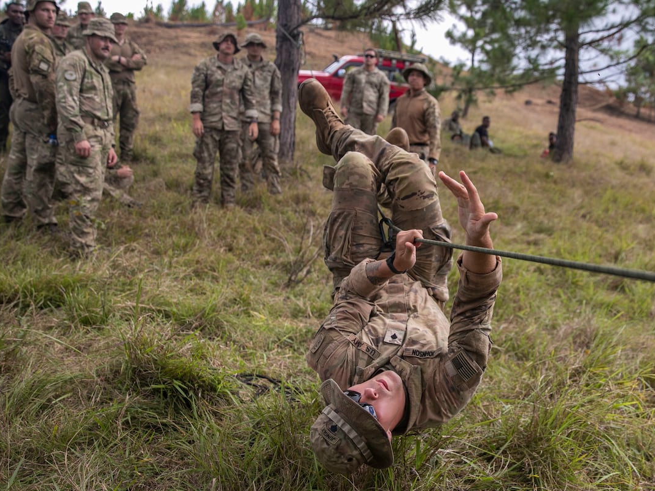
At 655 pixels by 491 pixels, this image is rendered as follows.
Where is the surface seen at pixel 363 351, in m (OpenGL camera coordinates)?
(0.17, -0.51, -2.33)

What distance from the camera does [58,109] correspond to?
12.6 feet

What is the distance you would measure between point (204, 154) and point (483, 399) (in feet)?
12.9

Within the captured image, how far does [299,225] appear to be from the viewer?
5208mm

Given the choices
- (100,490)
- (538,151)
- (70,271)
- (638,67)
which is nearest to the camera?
(100,490)

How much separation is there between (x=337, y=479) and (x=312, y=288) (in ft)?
6.73

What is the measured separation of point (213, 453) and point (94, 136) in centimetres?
296

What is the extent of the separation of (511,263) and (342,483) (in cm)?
343

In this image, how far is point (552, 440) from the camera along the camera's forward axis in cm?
238

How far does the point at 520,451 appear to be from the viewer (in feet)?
7.91

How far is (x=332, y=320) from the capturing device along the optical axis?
2371 mm

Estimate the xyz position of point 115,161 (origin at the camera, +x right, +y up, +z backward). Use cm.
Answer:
(-194, 77, -445)

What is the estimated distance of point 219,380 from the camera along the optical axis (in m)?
2.67

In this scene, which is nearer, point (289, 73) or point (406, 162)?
point (406, 162)

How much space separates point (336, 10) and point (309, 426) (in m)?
5.58

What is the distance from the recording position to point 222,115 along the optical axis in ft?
17.6

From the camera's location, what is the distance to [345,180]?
8.93ft

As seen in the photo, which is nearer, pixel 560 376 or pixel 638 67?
pixel 560 376

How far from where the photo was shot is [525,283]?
14.6 ft

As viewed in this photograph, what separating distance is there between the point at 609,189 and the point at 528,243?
3.34 metres

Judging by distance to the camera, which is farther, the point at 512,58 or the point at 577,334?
the point at 512,58

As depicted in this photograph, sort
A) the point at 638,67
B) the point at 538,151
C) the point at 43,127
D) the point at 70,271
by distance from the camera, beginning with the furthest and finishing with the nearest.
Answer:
the point at 538,151, the point at 638,67, the point at 43,127, the point at 70,271

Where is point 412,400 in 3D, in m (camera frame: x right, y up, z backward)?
(0.37, -0.68, -2.14)
